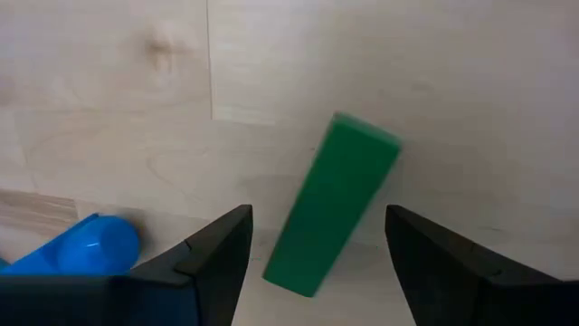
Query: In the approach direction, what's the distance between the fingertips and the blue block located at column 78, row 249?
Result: 5 millimeters.
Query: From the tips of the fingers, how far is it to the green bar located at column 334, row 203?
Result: 8 millimeters.
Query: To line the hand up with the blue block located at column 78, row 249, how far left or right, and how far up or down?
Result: Left 99 millimeters and down 20 millimeters.
